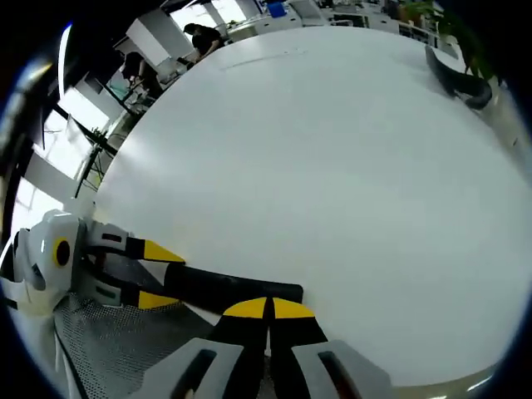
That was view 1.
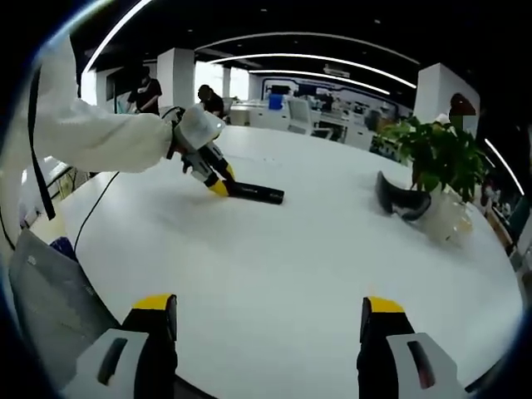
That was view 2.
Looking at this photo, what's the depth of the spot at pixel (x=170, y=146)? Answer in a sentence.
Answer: It's 11.0 inches away.
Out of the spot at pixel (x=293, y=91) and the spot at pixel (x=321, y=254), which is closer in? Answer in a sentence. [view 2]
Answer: I'd say the spot at pixel (x=321, y=254).
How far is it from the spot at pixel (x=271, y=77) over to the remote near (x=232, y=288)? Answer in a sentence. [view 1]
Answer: I'd say 14.8 inches.
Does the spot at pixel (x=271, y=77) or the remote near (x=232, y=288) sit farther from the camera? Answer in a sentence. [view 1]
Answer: My answer is the spot at pixel (x=271, y=77).
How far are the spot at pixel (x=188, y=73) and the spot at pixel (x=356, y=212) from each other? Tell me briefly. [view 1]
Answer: approx 39.6 inches
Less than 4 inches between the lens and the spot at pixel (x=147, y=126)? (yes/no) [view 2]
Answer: No.
